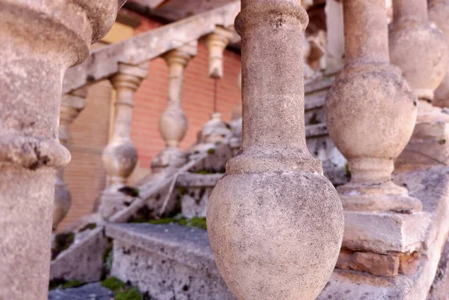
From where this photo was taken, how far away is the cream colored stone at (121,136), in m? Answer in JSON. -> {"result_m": 2.02}
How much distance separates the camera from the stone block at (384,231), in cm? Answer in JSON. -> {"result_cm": 122}
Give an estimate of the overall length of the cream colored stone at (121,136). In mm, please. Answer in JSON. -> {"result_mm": 620}
